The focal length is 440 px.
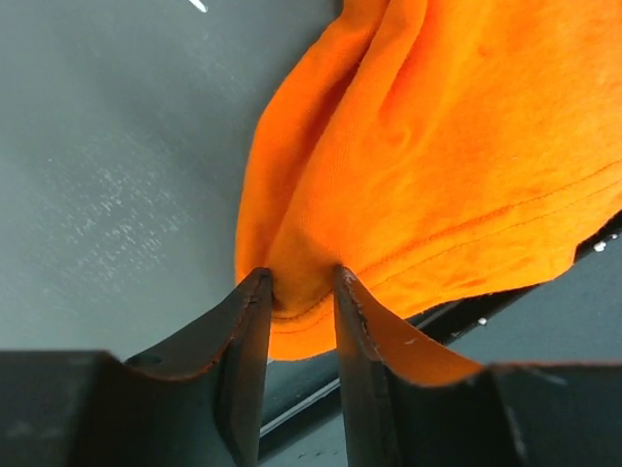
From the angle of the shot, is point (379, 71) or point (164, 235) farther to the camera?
point (164, 235)

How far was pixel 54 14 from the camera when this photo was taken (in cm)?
12.9

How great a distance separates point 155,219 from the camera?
157 millimetres

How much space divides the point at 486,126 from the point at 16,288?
178 millimetres

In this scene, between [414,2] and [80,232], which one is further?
[80,232]

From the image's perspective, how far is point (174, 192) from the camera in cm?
15.4

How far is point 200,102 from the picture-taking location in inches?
5.62

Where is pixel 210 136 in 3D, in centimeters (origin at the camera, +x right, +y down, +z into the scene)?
(-3.4, -3.3, 14.7)

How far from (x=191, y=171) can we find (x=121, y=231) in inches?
1.38

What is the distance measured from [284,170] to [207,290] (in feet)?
0.200

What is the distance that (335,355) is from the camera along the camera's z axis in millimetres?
196

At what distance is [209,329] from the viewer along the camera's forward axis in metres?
0.092

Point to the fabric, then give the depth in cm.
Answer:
(463, 141), 14.2 cm

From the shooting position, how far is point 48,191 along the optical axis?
0.150 m

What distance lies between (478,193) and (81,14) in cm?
13.8

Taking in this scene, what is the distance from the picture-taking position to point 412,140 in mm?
135

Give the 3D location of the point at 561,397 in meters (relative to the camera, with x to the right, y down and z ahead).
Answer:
(0.018, 0.012, 0.033)

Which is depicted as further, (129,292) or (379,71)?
(129,292)
